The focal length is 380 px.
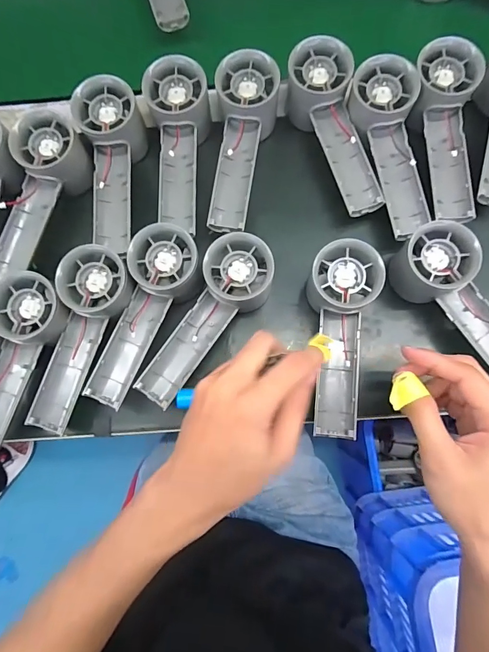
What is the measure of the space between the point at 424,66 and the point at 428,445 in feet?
1.06

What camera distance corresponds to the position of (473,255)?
305mm

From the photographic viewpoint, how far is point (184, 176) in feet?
1.19

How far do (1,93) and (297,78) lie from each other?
1.720 ft

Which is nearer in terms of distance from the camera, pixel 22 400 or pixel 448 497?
pixel 448 497

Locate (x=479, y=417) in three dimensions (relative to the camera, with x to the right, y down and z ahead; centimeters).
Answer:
(15.3, 6.0, 24.9)

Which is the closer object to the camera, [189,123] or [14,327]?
[14,327]

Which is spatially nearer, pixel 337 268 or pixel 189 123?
pixel 337 268

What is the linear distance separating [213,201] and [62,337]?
18.1cm

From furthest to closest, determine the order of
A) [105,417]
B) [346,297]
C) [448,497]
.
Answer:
[105,417] > [346,297] > [448,497]

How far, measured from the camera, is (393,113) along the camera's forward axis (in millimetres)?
340

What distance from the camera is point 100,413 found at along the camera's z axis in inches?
13.62

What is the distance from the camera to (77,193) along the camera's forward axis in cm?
37.6

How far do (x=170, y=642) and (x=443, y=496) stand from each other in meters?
0.26

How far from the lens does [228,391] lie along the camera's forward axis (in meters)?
0.23

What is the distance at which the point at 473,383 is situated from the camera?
0.820 ft

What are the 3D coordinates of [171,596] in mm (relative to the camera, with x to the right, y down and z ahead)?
(-68, 253, 357)

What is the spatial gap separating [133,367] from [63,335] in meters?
0.07

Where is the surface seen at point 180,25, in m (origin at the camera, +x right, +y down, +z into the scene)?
(-0.066, -0.308, 0.392)

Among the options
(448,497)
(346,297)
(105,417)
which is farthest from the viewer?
(105,417)

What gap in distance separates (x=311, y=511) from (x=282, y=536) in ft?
0.17

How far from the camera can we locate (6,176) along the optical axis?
358 mm

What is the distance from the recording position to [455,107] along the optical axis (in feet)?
1.13
